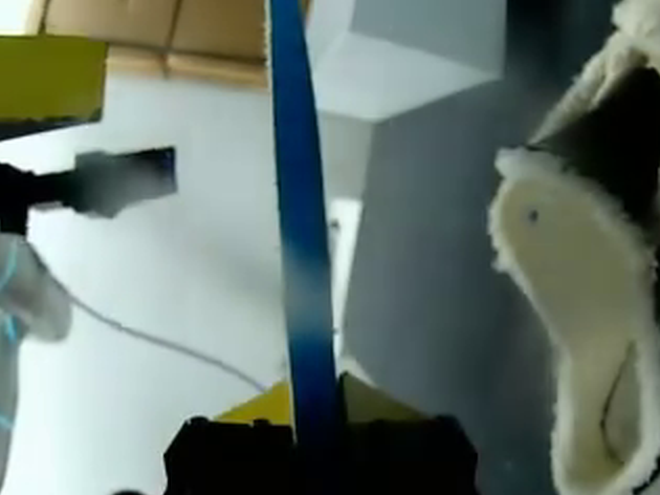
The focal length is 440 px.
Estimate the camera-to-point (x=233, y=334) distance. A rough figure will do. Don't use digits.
One hundred fifty-six centimetres

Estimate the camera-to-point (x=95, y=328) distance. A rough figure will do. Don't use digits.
One hundred forty-two centimetres

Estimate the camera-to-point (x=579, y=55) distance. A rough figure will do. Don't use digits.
Twenty-five centimetres

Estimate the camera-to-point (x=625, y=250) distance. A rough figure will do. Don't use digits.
Nine centimetres

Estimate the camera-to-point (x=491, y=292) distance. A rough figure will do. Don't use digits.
Thirty-four centimetres

